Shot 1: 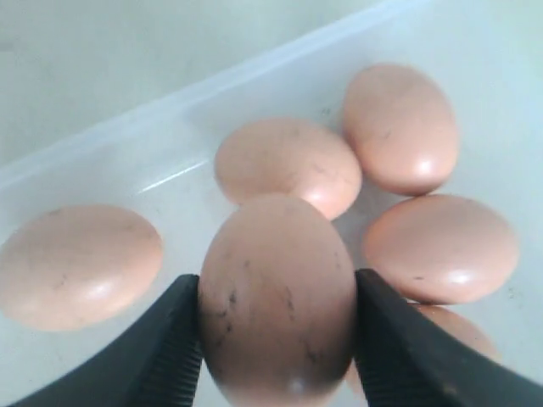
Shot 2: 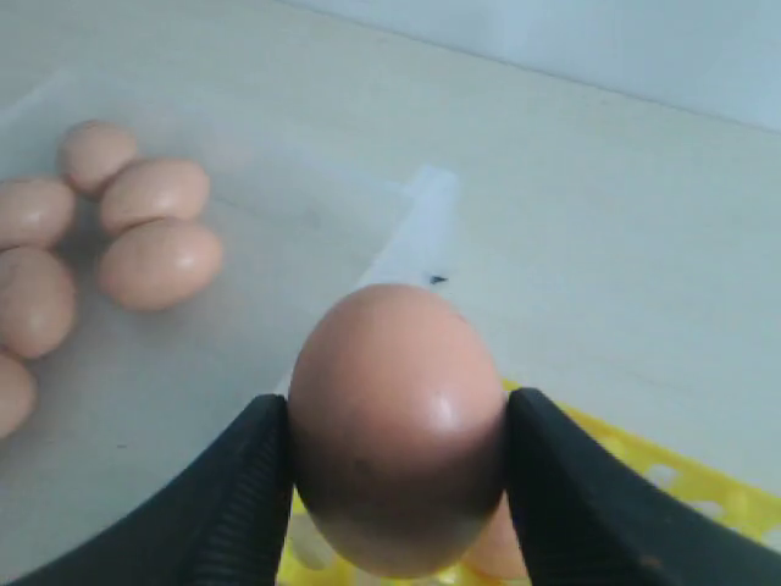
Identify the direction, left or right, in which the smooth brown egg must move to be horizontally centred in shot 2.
Right.
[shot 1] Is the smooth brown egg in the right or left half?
Right.
